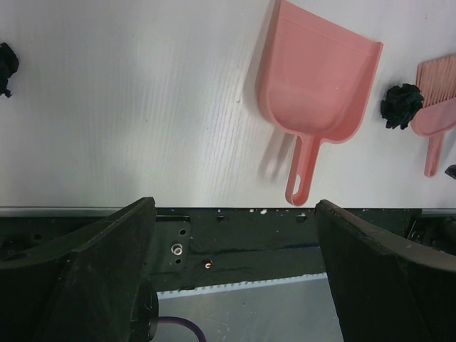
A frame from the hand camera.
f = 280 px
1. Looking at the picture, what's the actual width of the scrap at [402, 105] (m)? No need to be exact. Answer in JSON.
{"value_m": 0.04}
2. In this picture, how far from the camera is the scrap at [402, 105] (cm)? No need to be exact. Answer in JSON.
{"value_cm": 35}
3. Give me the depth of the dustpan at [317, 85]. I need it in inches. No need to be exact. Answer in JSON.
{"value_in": 13}
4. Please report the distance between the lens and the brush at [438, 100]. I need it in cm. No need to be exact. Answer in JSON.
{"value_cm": 40}
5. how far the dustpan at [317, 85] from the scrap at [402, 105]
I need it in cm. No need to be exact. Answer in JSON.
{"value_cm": 12}
